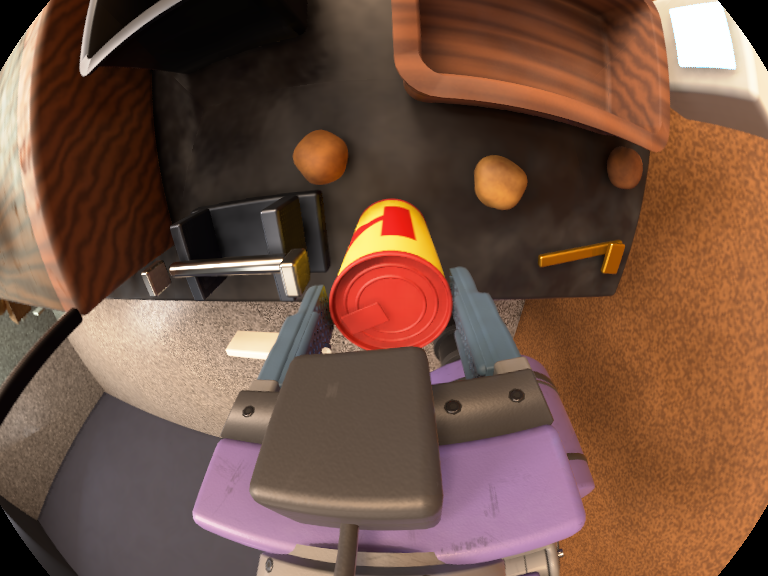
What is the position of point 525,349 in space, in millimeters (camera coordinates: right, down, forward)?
(823, 358, 1368)

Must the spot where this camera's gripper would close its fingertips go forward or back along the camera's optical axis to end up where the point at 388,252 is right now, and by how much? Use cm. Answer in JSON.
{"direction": "back", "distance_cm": 3.2}

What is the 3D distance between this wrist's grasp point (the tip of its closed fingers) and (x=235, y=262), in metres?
0.121

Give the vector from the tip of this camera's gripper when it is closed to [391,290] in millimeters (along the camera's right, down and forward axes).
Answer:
(1, -4, -17)

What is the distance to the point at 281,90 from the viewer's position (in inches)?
7.03

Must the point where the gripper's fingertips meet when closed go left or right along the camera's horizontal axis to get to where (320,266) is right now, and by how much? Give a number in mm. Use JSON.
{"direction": "left", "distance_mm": 64}

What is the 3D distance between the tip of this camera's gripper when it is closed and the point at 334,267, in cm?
12.8

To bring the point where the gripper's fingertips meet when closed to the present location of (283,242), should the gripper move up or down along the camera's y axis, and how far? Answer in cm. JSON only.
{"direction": "up", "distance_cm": 3.9}

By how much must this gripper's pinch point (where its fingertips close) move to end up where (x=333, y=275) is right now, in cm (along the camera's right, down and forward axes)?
(-5.6, -1.8, 11.8)

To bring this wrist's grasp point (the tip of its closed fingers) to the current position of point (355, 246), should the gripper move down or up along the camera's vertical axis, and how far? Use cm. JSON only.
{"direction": "up", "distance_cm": 2.9}

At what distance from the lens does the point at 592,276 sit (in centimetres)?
26.4

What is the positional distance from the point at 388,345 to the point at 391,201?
0.418 ft

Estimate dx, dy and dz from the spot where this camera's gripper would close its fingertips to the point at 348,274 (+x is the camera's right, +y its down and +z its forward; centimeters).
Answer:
(-2.1, -1.2, -2.2)

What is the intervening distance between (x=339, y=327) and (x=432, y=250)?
7.2cm

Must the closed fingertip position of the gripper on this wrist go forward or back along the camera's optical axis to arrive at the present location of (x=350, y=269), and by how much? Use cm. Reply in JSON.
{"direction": "back", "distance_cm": 2.3}

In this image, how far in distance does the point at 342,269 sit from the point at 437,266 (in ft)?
0.165

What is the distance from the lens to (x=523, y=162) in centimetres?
20.6

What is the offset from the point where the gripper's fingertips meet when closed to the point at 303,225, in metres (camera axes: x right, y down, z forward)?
(-0.076, -0.062, 0.071)

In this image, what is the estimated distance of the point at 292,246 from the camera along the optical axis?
203mm

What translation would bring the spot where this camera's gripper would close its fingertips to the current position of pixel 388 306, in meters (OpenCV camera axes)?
(0.000, 0.005, -0.012)
